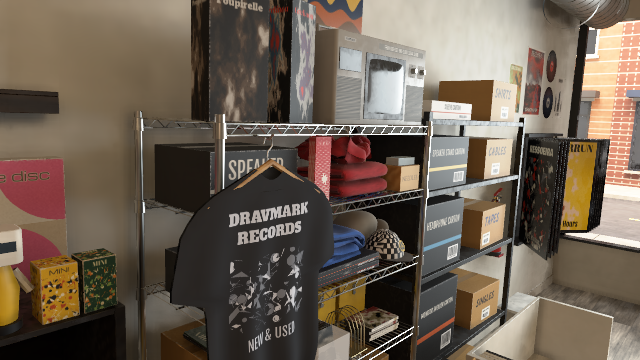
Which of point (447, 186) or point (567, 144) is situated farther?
point (567, 144)

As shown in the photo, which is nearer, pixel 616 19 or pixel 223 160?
pixel 223 160

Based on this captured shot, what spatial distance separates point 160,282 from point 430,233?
1.20 metres

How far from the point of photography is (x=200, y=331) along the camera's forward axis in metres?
1.46

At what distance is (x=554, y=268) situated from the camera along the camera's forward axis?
5.27m

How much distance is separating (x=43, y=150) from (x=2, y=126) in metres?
0.11

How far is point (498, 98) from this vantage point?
252.7 centimetres

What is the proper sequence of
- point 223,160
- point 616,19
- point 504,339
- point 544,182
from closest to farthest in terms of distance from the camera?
point 223,160
point 504,339
point 544,182
point 616,19

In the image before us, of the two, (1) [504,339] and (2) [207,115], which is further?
(1) [504,339]

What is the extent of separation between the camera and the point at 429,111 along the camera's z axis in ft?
6.53

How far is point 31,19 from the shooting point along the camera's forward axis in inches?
47.85

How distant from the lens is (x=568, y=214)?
4359 mm

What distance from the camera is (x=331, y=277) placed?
1.58 m

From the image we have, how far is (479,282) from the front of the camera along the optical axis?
2.81 metres

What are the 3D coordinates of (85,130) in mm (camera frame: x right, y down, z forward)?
(-691, -146, 1349)

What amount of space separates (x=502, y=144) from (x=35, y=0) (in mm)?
2327

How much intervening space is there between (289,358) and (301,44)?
908 millimetres

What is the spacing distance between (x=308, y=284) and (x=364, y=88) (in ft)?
2.25

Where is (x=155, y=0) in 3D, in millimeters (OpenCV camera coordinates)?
(-524, -571, 1457)

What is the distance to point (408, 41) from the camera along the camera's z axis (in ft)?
8.34

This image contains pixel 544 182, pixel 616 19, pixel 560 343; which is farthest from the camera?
pixel 616 19

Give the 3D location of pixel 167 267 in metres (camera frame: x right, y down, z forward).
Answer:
(-0.483, 0.277, 1.450)

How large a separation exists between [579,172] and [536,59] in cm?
115.7
